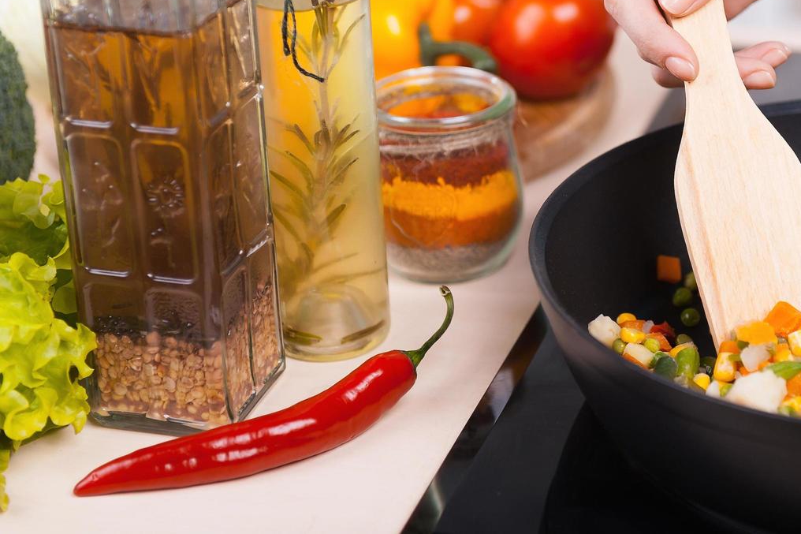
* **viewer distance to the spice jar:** 849 mm.
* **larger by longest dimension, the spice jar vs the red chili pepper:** The red chili pepper.
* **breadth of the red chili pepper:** 21 mm.
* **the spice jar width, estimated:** 65 mm.
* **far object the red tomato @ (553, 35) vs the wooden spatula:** The red tomato.
